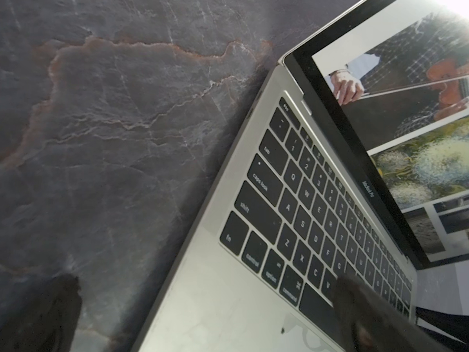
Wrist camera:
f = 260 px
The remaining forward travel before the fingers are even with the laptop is 4.8 inches.
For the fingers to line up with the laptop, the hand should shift 5.8 inches to the right.
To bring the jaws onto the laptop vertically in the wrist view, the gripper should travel 0.6 inches up.
